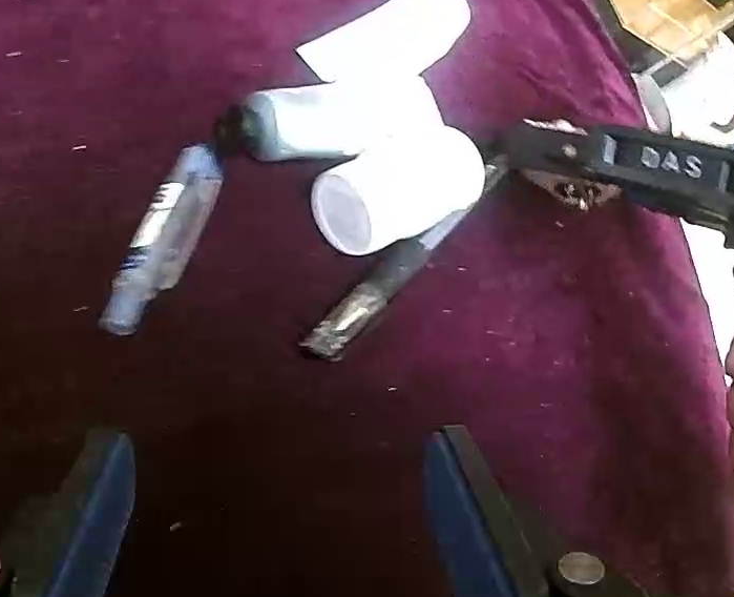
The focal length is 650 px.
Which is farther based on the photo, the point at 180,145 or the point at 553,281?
the point at 553,281

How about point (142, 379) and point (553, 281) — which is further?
point (553, 281)

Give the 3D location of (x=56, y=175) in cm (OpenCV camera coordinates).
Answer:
(-9.5, -3.8, 17.8)

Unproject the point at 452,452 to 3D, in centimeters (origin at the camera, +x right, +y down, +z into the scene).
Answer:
(1.6, 2.7, 11.3)

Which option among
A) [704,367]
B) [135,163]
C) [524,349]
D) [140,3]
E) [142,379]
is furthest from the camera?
[704,367]

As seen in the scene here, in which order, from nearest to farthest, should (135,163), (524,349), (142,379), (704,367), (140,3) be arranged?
(142,379)
(135,163)
(140,3)
(524,349)
(704,367)

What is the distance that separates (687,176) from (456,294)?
10.1 centimetres

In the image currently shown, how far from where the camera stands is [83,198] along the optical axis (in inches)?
7.14

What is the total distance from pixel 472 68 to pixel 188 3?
15.1 centimetres

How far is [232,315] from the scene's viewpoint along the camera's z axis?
19.7cm

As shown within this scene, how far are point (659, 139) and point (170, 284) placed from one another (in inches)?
6.68

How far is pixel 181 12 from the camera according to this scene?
0.741ft

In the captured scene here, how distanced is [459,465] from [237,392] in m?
0.098

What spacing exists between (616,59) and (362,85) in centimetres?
26.2

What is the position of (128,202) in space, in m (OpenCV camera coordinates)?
(-0.074, -0.030, 0.189)

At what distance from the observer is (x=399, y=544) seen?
204 millimetres

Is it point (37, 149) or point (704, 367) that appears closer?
point (37, 149)

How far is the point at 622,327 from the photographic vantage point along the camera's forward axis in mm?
311

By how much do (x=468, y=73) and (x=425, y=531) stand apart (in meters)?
0.220

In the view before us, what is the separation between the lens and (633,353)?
12.22 inches

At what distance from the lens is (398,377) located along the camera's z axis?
0.738 feet

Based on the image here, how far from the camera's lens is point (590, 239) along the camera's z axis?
12.61 inches

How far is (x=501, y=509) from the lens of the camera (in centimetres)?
9.7
